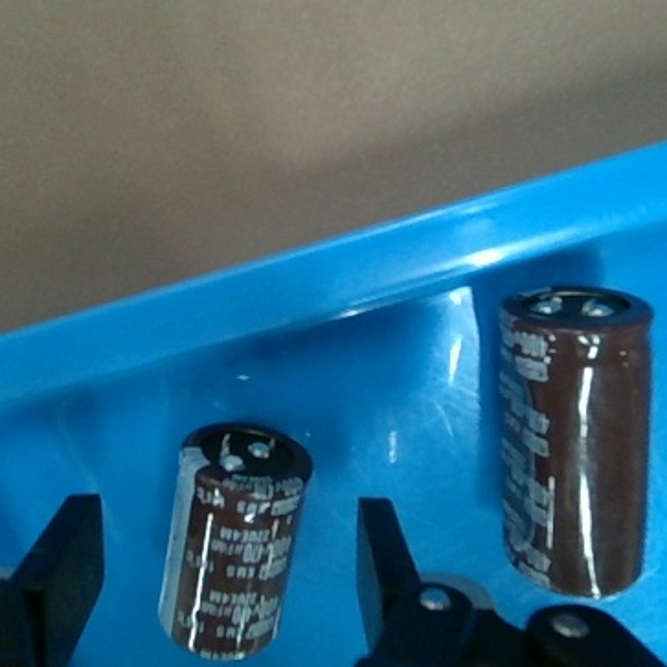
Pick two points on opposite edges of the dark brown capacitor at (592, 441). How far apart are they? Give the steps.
Physical span ~ 2.9 cm
Opposite edges: (502, 441), (647, 441)
Apparent span = 647 - 502 = 145 px
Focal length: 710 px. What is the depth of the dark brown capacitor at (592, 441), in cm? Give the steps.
Distance from the camera = focal length * physical span / apparent span = 710 * 2.9 / 145 = 14.2 cm
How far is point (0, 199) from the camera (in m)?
0.169
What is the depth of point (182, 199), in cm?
16.6
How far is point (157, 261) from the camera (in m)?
0.171
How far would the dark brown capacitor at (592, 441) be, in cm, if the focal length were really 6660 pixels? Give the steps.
Distance from the camera = focal length * physical span / apparent span = 6660 * 2.9 / 145 = 133.2 cm
